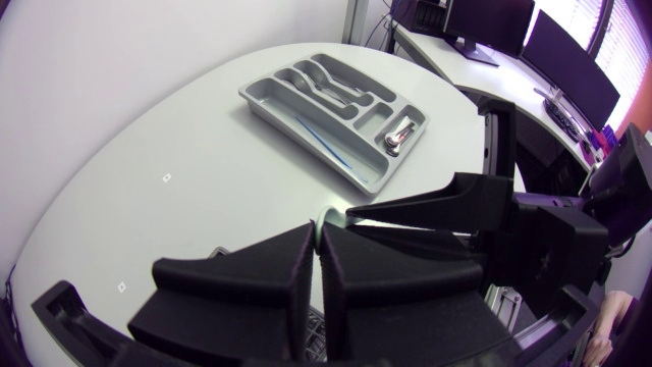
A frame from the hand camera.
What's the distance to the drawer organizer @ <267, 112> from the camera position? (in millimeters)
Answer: approx. 434 mm
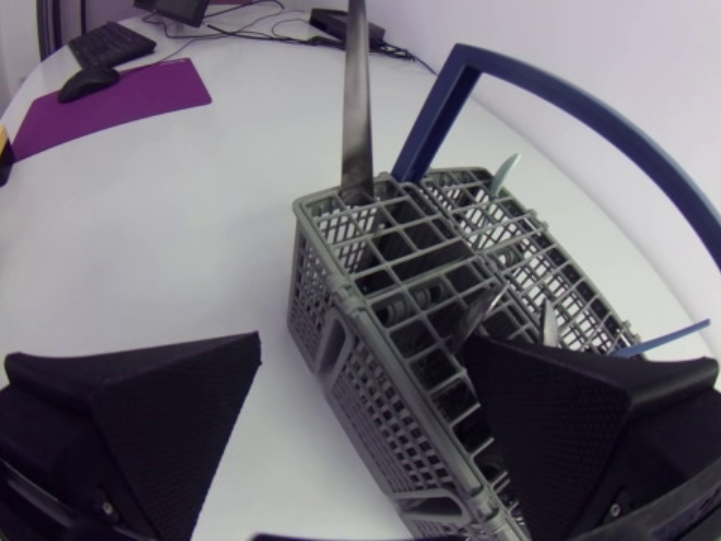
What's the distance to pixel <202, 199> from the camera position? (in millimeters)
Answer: approx. 310 mm
